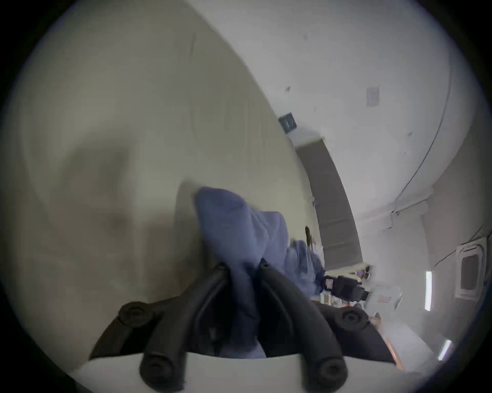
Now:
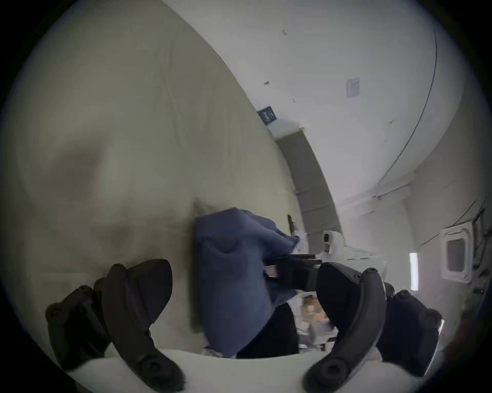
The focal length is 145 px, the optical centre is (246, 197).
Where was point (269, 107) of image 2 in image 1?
[290, 114]
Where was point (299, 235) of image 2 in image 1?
[315, 248]
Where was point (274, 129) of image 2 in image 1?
[294, 138]
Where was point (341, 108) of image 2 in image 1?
[361, 117]
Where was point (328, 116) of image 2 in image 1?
[349, 126]
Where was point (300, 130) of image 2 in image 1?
[321, 139]
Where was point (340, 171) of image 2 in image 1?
[359, 184]
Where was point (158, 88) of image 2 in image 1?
[174, 82]
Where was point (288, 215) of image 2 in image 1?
[306, 227]
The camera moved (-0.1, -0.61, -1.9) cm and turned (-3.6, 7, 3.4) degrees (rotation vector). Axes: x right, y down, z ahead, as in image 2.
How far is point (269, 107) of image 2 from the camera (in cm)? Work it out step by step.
Same point in image 1: (290, 114)
Lens distortion: too large to triangulate
Depth ≈ 109.7 cm
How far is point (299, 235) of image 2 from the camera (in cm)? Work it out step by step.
Same point in image 1: (315, 248)
Lens distortion: too large to triangulate
Depth ≈ 81.8 cm
